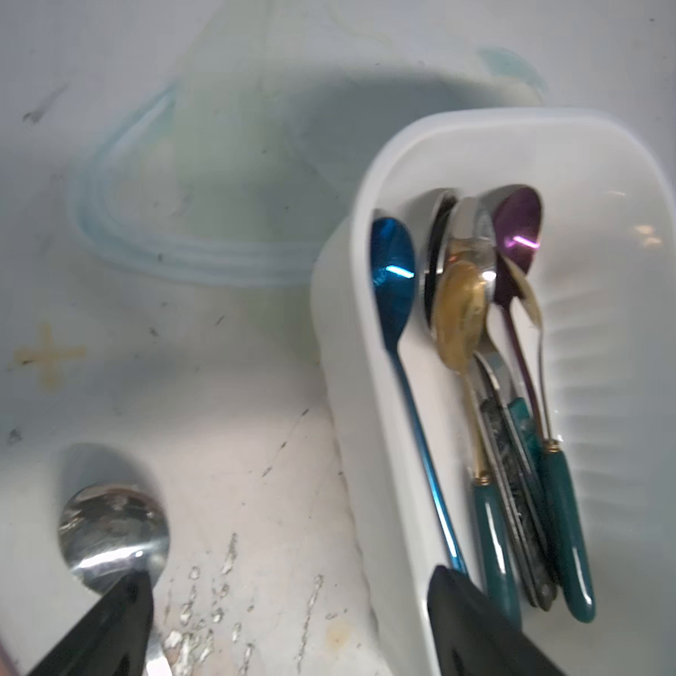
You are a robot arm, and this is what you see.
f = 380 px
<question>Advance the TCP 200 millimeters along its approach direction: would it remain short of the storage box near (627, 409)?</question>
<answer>no</answer>
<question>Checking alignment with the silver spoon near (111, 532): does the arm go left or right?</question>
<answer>left</answer>
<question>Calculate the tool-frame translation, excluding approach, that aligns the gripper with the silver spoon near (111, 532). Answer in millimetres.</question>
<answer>61 millimeters left and 21 millimeters down</answer>
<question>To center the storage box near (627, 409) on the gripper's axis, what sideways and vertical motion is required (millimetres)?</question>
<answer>169 millimeters right and 22 millimeters down</answer>
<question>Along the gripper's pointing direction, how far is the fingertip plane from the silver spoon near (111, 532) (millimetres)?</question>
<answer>27 millimeters</answer>
